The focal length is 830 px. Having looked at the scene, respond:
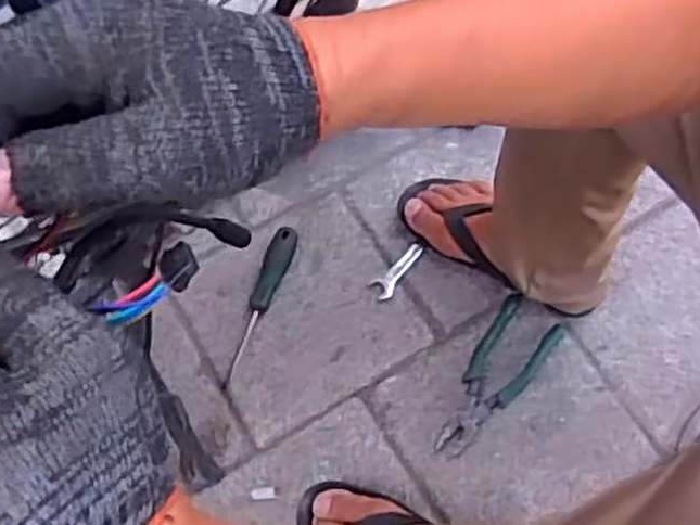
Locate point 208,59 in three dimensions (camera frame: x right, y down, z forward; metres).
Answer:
(-0.051, -0.074, 0.304)

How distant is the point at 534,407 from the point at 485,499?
0.119 meters

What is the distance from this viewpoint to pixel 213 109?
0.993 feet

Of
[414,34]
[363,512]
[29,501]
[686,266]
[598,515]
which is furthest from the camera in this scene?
[686,266]

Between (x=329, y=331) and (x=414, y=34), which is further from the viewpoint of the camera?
(x=329, y=331)

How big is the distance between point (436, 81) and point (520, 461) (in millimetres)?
660

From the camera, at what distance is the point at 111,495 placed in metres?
0.277

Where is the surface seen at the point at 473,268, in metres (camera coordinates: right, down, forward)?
(0.149, 0.007, 0.996)

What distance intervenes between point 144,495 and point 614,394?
2.504 ft

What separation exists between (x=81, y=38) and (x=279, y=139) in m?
0.078

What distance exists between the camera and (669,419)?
932 mm

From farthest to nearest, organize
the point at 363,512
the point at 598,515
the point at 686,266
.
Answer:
1. the point at 686,266
2. the point at 363,512
3. the point at 598,515

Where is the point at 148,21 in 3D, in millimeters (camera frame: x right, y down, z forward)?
(-72, -86, 298)

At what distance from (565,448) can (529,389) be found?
0.077m

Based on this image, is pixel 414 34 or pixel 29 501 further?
pixel 414 34

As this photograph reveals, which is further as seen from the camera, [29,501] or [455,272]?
[455,272]

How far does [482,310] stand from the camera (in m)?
0.981

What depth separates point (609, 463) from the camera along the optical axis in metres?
0.919

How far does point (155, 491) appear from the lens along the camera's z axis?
0.286 meters

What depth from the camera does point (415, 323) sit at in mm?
988

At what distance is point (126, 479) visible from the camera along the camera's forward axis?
0.921 feet

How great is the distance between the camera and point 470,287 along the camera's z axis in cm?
99.5

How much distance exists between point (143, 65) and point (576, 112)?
0.675 ft
